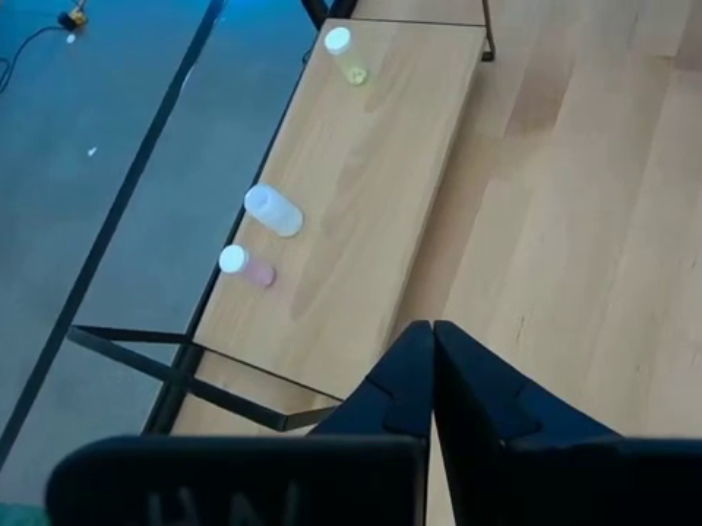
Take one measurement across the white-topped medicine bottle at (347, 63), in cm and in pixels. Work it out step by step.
Actual span ≈ 6.4 cm
Edges: (333, 30), (357, 85)
Span in the image = sqrt((357 - 333)^2 + (85 - 30)^2) = 60 px
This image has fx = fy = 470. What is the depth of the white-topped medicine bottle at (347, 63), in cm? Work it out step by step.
Depth = focal length * actual span / span in the image = 470 * 6.4 / 60 = 50.1 cm
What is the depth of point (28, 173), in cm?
210.2
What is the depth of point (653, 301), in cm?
41.7
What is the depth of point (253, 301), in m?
0.48
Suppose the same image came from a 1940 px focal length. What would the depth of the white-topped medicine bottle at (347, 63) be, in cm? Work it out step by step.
Depth = focal length * actual span / span in the image = 1940 * 6.4 / 60 = 206.9 cm
